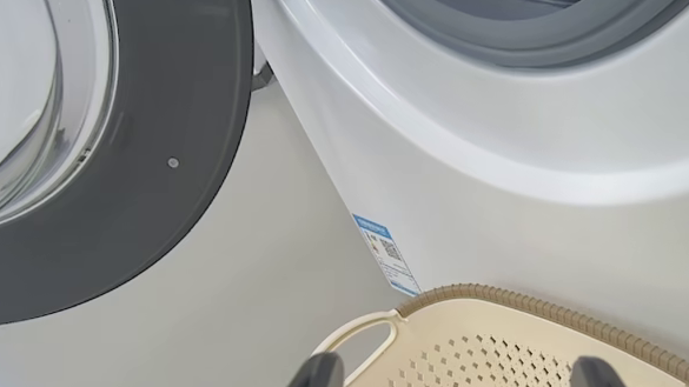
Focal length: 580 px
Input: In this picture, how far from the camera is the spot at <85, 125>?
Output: 43.5 centimetres
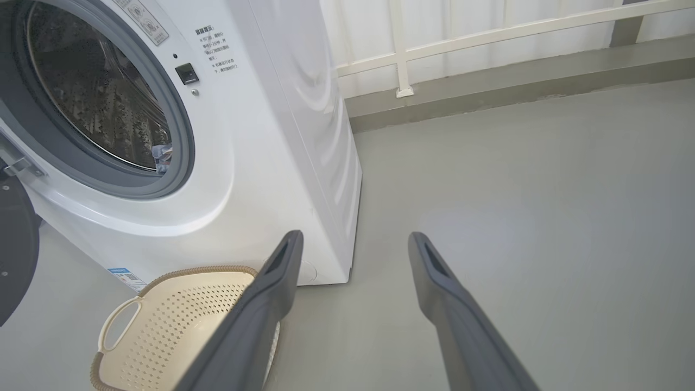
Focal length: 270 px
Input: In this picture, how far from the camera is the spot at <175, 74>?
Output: 30.7 centimetres
